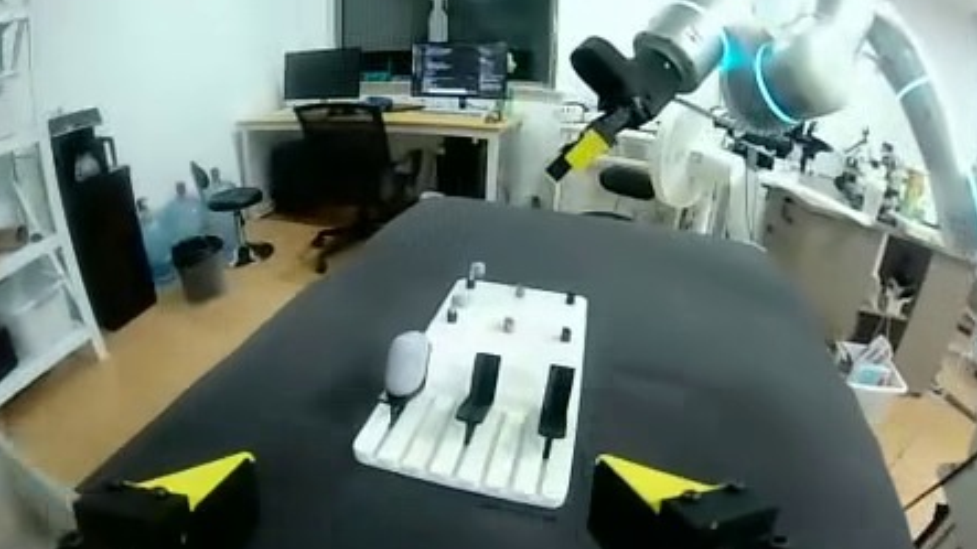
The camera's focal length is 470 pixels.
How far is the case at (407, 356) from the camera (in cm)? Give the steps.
Real size: about 5.4 cm
Edge pixels: (401, 400), (412, 331)
Apparent size = sqrt((412 - 401)^2 + (400 - 331)^2) = 70 px
Distance from the camera = focal length * real size / apparent size = 470 * 5.4 / 70 = 36.3 cm
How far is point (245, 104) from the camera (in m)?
2.698
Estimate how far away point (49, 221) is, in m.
1.438
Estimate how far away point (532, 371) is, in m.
0.404
